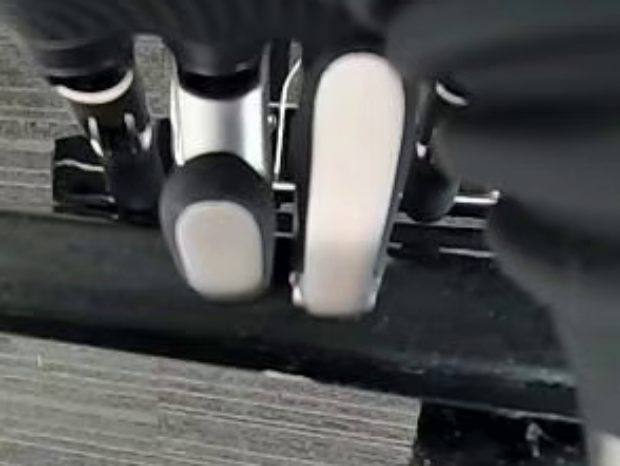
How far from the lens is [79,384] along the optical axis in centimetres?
76.9

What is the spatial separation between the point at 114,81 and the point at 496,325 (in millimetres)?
80

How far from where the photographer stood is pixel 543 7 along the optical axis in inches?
2.03

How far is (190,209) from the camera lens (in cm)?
10.8

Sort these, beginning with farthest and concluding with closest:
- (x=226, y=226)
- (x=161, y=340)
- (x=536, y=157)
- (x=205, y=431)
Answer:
1. (x=205, y=431)
2. (x=161, y=340)
3. (x=226, y=226)
4. (x=536, y=157)

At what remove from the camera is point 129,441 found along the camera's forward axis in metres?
0.76

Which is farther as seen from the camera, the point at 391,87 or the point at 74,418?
the point at 74,418

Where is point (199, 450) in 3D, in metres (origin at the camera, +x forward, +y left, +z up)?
(0.735, 0.133, -0.252)

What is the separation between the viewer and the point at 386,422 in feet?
2.23

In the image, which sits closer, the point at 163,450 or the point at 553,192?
the point at 553,192

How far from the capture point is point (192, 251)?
4.43 inches

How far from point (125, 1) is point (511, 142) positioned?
0.167ft

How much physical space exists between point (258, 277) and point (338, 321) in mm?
18

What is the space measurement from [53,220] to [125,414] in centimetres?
67.3

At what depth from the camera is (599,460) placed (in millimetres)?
78

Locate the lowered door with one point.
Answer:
(28, 268)

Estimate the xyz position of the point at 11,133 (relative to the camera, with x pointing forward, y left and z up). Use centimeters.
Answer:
(77.8, 33.1, 10.4)

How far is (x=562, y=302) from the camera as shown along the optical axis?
0.07 meters
